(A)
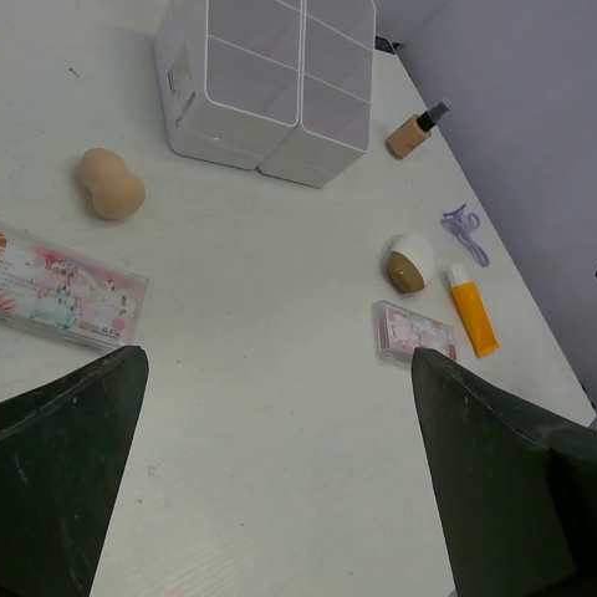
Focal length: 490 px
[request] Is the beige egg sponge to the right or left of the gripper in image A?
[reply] left
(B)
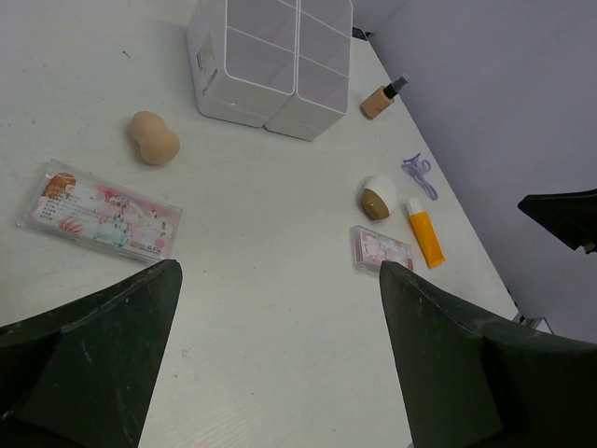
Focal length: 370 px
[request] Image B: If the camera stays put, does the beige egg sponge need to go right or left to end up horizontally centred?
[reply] right
